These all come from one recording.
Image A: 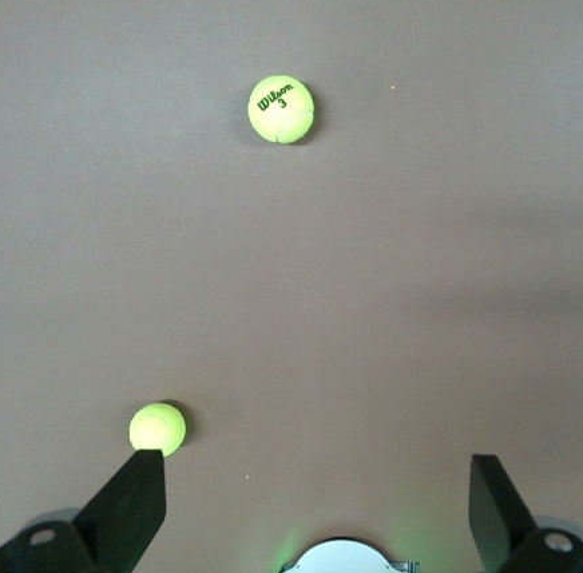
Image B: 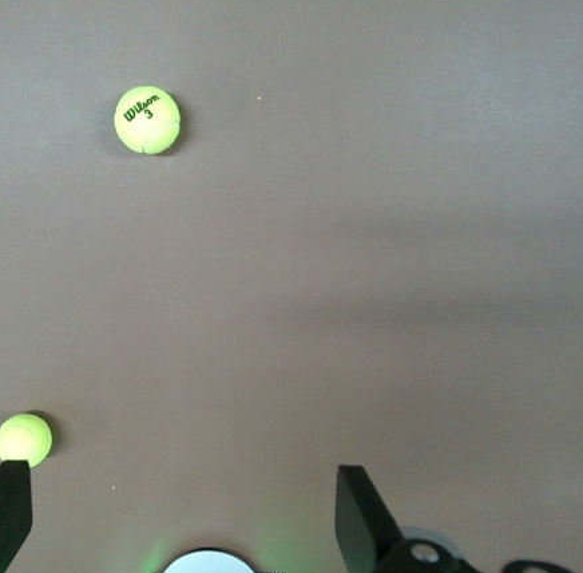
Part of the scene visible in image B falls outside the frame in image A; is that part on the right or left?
Right
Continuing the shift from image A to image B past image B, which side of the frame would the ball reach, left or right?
Left
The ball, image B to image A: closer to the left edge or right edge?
Right edge
